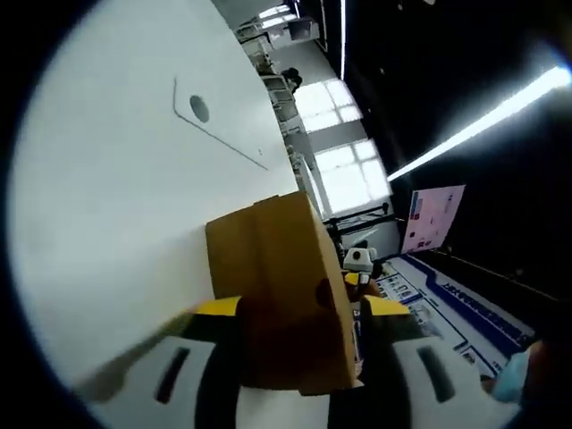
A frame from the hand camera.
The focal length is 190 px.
In this image, the depth of the point at x=315, y=231 is roughly twelve centimetres.
Of the point at x=231, y=287 and the point at x=325, y=96, the one in front from the camera's view is the point at x=231, y=287.
The point at x=172, y=189 sits twelve centimetres from the camera.
The estimated depth of the point at x=249, y=194 from the camera is twenty-eight centimetres.
From the viewpoint of this photo, the point at x=217, y=212 is eighteen centimetres away.
Judging by eye, the point at x=291, y=239 is twelve centimetres from the camera.
